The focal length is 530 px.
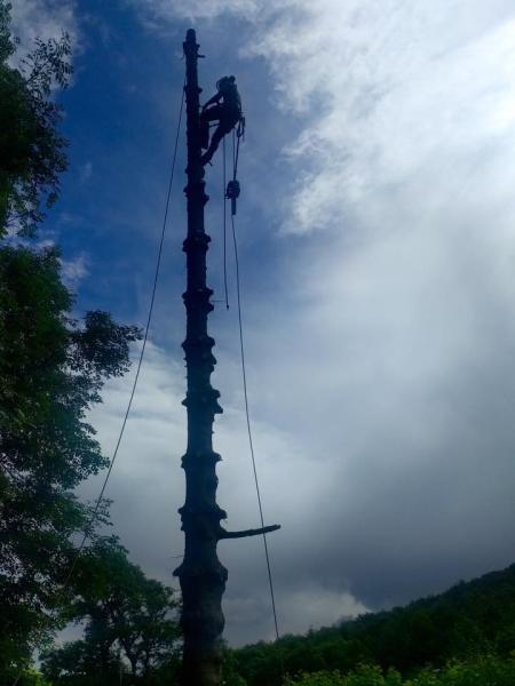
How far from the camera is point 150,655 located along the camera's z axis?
40.8 m

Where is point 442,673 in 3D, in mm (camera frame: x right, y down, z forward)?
(3851, 6902, 11125)

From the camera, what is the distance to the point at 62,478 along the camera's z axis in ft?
47.6

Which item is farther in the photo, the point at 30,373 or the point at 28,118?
the point at 30,373

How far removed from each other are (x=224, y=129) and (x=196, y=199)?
1247 millimetres

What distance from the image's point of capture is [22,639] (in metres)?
13.1

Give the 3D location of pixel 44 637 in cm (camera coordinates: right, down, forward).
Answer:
(-544, 751, 1360)

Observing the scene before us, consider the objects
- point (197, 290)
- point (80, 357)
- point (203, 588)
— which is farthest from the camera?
point (80, 357)

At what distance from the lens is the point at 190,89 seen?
7738 mm

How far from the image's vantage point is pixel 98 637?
4128 centimetres

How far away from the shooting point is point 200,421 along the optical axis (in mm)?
5605

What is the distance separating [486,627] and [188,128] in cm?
8537

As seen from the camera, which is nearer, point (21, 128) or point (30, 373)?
point (21, 128)

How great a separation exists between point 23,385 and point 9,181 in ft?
15.4

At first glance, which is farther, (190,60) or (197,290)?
(190,60)

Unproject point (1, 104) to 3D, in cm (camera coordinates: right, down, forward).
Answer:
(-515, -480, 1074)

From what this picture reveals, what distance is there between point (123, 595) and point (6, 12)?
3924cm

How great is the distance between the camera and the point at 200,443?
551cm

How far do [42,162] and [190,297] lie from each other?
28.9ft

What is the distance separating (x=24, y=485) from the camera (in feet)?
45.9

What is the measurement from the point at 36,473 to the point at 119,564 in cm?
332

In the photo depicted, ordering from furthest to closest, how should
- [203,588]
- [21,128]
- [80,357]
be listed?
[80,357]
[21,128]
[203,588]

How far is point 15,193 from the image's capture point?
11555mm
